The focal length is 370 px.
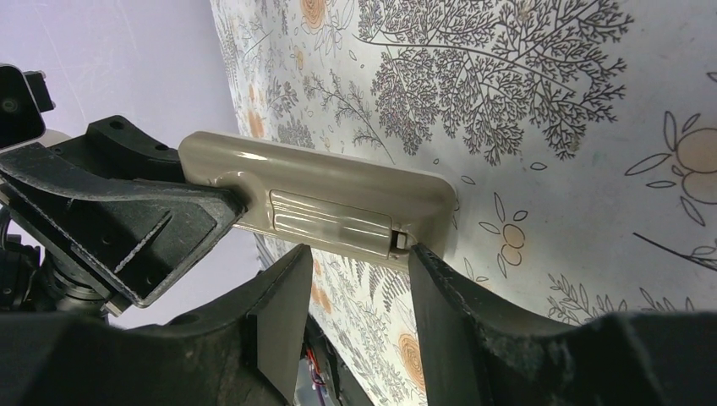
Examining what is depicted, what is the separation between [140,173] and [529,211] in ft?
0.684

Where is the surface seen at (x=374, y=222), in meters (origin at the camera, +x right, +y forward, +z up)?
(0.005, 0.150, -0.006)

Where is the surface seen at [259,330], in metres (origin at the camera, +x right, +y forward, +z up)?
(-0.021, 0.076, -0.026)

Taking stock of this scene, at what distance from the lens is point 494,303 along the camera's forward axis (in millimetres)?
85

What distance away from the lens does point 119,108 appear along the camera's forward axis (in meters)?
0.583

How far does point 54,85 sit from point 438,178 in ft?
2.123

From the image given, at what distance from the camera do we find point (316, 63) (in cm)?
24.1

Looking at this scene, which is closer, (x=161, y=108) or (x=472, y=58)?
(x=472, y=58)

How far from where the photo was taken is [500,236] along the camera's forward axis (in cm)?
13.6

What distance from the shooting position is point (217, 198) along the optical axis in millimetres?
163

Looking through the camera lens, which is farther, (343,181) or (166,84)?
(166,84)

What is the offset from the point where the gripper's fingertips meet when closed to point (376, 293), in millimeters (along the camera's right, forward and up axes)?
(11, 107, -42)

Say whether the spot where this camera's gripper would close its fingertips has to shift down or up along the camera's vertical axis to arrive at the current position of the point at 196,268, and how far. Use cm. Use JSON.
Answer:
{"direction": "down", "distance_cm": 10.3}

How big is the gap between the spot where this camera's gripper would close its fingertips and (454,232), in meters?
0.043

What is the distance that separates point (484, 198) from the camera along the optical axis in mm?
138

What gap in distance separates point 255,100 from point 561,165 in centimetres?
38.1

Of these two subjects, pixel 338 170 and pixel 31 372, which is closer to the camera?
pixel 31 372

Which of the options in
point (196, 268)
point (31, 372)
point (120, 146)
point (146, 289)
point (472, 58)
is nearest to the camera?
point (31, 372)

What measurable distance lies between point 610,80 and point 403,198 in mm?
75

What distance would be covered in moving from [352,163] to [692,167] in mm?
105

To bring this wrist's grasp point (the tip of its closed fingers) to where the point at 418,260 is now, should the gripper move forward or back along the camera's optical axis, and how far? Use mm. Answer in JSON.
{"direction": "back", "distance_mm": 23}

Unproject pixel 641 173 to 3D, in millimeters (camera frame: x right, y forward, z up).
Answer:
(68, 88, 8)

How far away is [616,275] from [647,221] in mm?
19

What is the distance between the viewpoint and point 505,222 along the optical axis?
132mm

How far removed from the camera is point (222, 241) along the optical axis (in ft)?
2.401

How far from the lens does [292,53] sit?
276 mm

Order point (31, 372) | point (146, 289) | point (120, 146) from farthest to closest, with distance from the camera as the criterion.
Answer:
point (120, 146)
point (146, 289)
point (31, 372)
